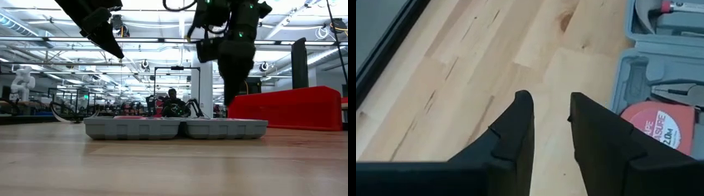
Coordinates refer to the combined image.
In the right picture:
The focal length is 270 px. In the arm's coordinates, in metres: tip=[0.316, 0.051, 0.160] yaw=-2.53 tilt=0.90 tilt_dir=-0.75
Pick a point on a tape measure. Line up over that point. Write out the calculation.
Tape measure: at (661, 129)
Spot straight below the gripper: (586, 169)
Error right in the image ≈ 0.064 m
Error up in the image ≈ 0.022 m
Image right, in the arm's axes = (cos(yaw), sin(yaw)) = (cos(-2.53), sin(-2.53)) = (-0.819, -0.574)
Image up, in the arm's axes = (-sin(yaw), cos(yaw)) = (0.574, -0.819)
Move = error right · image right + error up · image up = 0.064 · (-0.819, -0.574) + 0.022 · (0.574, -0.819) = (-0.040, -0.055) m
New position = tip + move = (0.316, 0.051) + (-0.040, -0.055) = (0.276, -0.004) m
Length of the move = √((-0.040)² + (-0.055)²) = 0.068 m
Lined up to begin with (within 0.02 m)? 0.068 ≥ 0.02, so no
